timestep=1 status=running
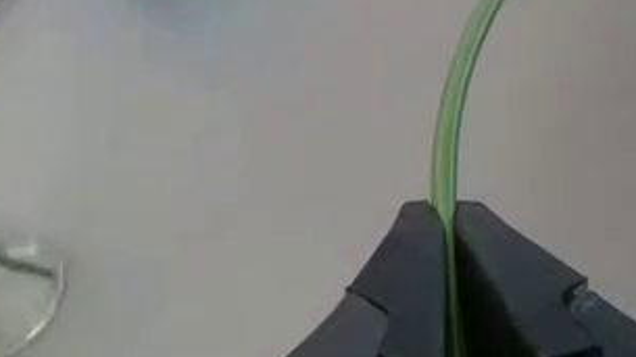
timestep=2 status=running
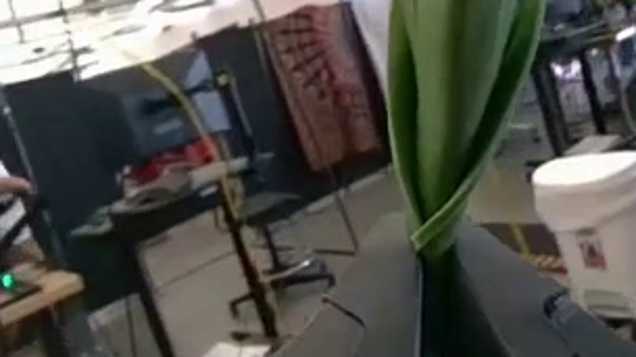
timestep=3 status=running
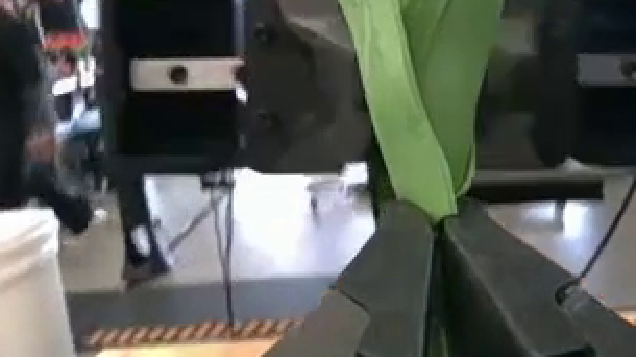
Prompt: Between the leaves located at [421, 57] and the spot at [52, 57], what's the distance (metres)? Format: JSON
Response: {"result_m": 4.782}

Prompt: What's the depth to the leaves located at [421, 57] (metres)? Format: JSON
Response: {"result_m": 0.108}

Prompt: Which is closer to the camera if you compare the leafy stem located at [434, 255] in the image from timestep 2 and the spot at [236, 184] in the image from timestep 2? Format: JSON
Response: {"result": "leafy stem located at [434, 255] in the image from timestep 2"}

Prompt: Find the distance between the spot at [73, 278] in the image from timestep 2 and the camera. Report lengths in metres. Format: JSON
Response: {"result_m": 2.495}

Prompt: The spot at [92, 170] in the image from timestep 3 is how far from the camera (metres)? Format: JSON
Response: {"result_m": 4.476}

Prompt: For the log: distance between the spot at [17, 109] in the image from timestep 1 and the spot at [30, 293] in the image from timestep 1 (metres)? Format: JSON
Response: {"result_m": 0.109}

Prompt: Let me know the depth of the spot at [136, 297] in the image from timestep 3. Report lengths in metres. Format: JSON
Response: {"result_m": 3.112}

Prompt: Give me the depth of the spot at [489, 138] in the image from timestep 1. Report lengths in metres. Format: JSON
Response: {"result_m": 0.291}

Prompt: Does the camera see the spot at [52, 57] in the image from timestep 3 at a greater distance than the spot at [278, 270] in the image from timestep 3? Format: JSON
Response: {"result": true}

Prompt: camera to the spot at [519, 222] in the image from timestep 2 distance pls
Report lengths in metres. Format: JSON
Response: {"result_m": 3.879}

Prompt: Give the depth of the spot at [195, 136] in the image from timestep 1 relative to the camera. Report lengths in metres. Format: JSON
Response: {"result_m": 0.336}

